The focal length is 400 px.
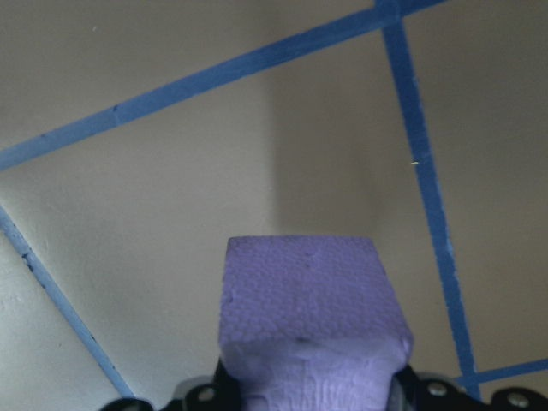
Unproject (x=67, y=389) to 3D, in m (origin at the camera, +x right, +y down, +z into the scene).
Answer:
(-0.163, 0.143, 0.306)

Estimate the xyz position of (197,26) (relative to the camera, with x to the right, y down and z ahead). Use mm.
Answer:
(-39, -86, 190)

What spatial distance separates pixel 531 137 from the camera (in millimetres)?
202

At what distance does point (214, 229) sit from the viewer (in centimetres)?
23.8

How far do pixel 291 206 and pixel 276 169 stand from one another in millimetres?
24

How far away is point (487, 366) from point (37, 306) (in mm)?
312

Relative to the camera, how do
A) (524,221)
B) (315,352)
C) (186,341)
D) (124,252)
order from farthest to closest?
(186,341) → (124,252) → (524,221) → (315,352)

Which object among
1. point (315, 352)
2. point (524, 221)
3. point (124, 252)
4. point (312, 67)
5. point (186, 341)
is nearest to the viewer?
point (315, 352)

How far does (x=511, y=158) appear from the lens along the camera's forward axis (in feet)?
0.682

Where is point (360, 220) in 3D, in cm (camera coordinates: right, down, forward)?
(4.8, 0.9, 22.9)

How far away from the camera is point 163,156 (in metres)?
0.220

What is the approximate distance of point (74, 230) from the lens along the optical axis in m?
0.244

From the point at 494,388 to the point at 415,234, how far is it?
0.141 m

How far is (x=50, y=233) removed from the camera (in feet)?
0.806

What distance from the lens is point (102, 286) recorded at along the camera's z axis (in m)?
0.261

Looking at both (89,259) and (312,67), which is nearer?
(312,67)

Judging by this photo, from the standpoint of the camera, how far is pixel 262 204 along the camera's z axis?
0.229 meters

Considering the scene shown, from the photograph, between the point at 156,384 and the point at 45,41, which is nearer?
the point at 45,41

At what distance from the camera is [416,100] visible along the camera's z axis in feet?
0.651

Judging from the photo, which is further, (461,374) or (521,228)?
(461,374)

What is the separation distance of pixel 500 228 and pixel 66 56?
0.251 m

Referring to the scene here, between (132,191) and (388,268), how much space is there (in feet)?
0.523

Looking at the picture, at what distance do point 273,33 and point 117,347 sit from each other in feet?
0.772
